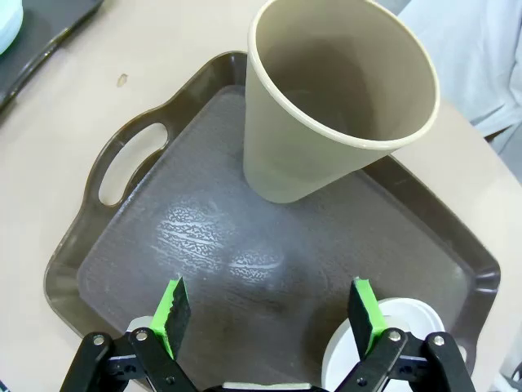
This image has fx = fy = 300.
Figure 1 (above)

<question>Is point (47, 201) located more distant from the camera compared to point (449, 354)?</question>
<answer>yes</answer>
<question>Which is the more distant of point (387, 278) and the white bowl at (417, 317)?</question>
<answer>Point (387, 278) sits farther back.</answer>
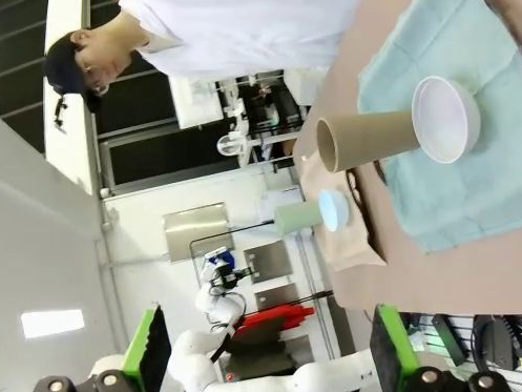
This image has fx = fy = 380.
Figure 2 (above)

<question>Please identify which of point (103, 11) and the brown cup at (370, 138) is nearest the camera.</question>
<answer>The brown cup at (370, 138) is closer to the camera.</answer>
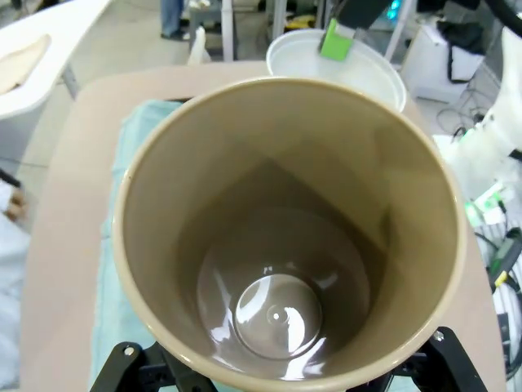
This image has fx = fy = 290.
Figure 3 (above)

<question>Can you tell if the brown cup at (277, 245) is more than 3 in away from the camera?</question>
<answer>yes</answer>
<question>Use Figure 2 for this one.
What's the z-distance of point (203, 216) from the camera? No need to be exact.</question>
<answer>About 177 in.</answer>
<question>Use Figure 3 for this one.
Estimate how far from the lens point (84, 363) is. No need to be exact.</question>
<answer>Maybe 9 in.</answer>
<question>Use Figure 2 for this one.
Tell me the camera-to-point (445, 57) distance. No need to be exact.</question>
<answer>Roughly 19 in from the viewpoint.</answer>
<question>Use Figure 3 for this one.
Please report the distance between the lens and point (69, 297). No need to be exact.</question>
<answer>11 in or so.</answer>
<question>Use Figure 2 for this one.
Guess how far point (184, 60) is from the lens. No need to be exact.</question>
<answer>I'd estimate 40 in.</answer>
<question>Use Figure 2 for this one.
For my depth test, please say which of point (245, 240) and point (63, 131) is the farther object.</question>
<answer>Point (245, 240) is further away.</answer>
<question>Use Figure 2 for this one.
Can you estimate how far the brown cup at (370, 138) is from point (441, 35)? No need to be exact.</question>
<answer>Straight line: 8 in.</answer>
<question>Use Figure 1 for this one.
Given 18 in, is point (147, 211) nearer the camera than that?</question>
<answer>yes</answer>
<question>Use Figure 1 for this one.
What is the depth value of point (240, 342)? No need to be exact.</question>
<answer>I'd say 9 in.</answer>
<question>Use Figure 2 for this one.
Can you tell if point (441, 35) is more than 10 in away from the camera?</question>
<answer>yes</answer>
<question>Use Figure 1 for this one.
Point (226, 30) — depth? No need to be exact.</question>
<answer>11 in or so.</answer>
